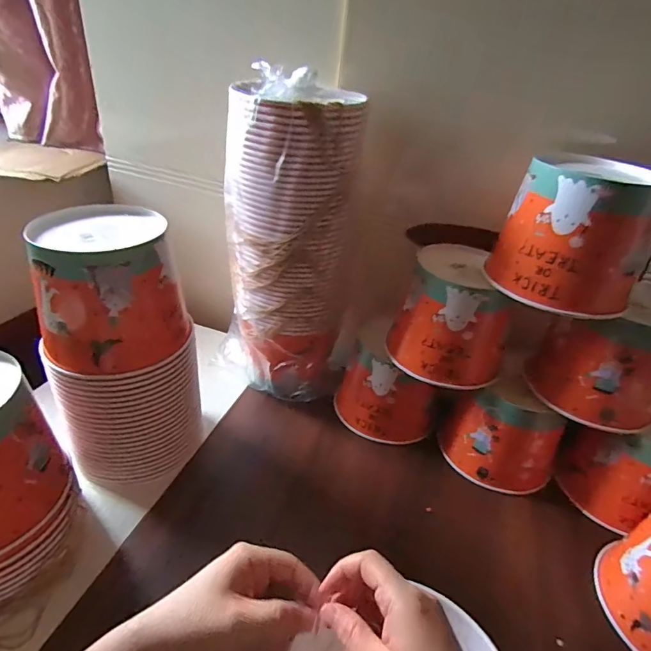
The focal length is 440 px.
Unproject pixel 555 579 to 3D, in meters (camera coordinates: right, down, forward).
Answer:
(0.266, 0.294, 0.506)

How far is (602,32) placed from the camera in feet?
2.474

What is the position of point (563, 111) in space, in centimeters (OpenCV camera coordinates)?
(46.1, -41.5, 84.9)

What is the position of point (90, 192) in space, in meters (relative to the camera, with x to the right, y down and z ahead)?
(-0.489, -0.277, 0.911)

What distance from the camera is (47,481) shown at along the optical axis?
423 mm

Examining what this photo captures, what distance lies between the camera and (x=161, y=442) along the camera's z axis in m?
0.572

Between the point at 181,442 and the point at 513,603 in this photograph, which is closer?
the point at 513,603

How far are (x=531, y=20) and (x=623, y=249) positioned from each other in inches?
24.85

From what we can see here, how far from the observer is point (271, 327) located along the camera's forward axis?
24.53 inches

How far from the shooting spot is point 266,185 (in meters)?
0.521

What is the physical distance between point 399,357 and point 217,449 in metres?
0.279

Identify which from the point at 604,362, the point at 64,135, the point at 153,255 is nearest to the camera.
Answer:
the point at 153,255

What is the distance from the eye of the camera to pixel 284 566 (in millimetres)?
307

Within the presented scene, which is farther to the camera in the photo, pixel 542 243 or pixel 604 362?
pixel 604 362

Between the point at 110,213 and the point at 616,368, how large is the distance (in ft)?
1.941

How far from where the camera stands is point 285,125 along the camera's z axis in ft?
1.556

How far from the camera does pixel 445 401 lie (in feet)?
2.172

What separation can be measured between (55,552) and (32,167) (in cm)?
76.3

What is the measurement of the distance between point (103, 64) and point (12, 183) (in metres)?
0.275

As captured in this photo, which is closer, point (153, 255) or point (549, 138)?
point (153, 255)

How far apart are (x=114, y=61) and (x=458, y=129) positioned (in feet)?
2.349

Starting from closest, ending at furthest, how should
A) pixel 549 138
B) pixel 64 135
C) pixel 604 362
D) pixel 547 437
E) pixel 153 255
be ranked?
pixel 153 255 < pixel 604 362 < pixel 547 437 < pixel 549 138 < pixel 64 135

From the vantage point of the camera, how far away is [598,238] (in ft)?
1.417
